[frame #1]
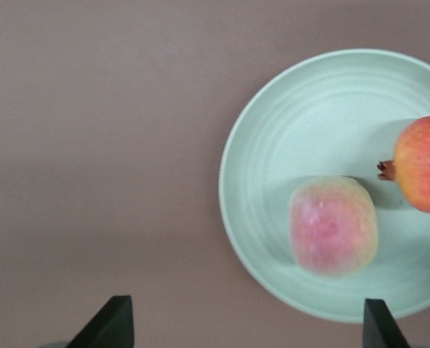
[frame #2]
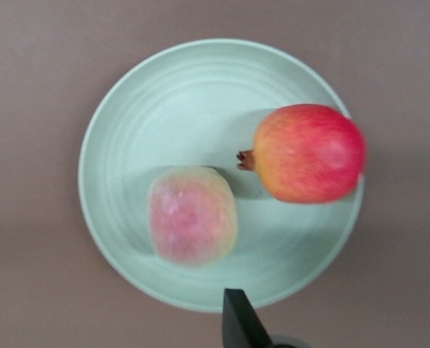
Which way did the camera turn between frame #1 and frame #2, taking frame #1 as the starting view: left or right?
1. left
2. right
2
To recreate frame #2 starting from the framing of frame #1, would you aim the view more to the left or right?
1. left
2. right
2
